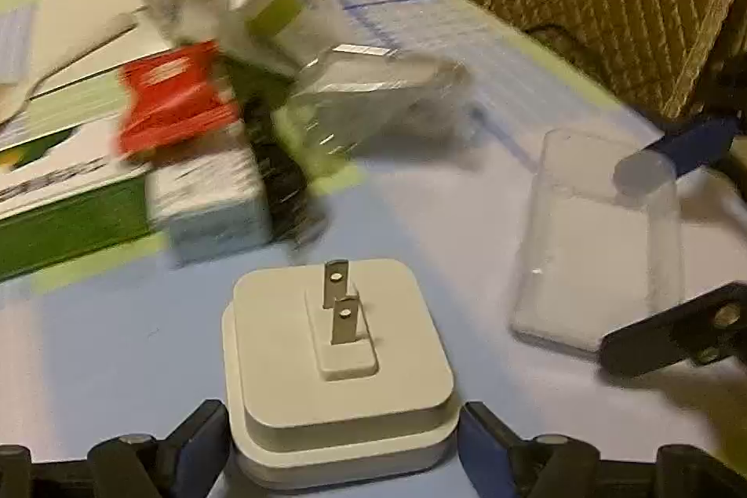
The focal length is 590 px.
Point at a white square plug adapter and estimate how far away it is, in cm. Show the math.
Pixel: (337, 365)
Edges: (226, 387), (445, 355)
Size in pixels = √((445 - 226)² + (387 - 355)²) = 221 px
Real size ≈ 5.6 cm
Distance = focal length × real size / size in pixels = 590 × 5.6 / 221 = 15.0 cm
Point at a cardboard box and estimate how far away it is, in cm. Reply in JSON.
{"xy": [53, 198], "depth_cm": 20.3}
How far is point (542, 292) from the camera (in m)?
0.203
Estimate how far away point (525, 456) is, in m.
0.103
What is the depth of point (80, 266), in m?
0.221
